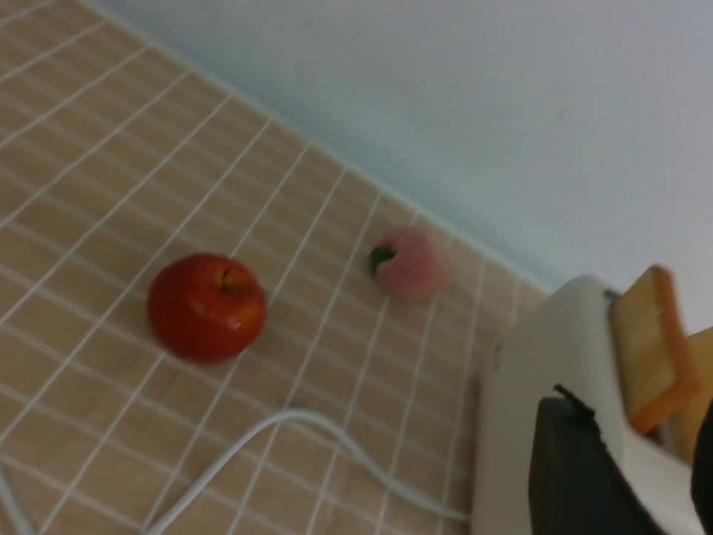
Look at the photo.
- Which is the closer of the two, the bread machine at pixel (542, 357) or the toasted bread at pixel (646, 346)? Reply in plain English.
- Between the bread machine at pixel (542, 357) and the toasted bread at pixel (646, 346), the one that comes first in depth is the toasted bread.
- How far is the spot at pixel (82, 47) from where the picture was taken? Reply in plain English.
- By my estimate, the spot at pixel (82, 47) is 0.663 m from the camera.
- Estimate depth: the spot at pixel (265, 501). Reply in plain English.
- The photo places the spot at pixel (265, 501) at a depth of 0.465 m.
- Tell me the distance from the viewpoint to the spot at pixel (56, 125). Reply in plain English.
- By my estimate, the spot at pixel (56, 125) is 0.579 m from the camera.
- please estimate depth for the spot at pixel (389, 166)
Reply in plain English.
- The spot at pixel (389, 166) lies at roughly 0.757 m from the camera.
